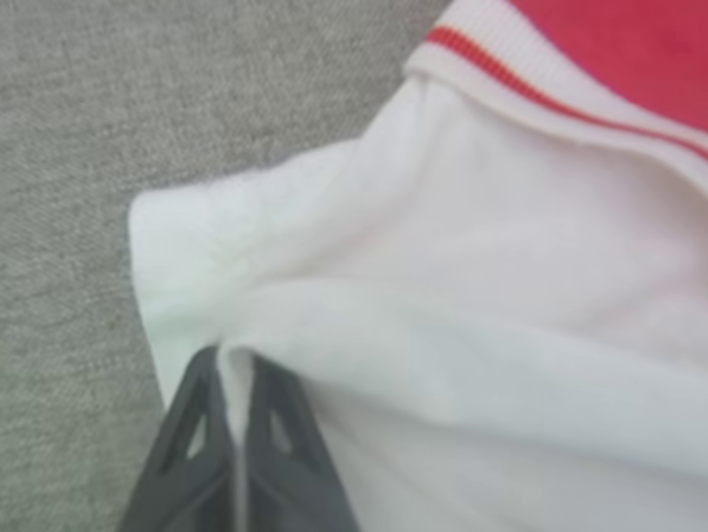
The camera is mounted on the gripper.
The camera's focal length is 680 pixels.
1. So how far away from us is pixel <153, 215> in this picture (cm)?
10.5
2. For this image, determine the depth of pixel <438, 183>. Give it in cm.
11.6
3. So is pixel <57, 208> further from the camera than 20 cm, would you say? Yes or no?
no
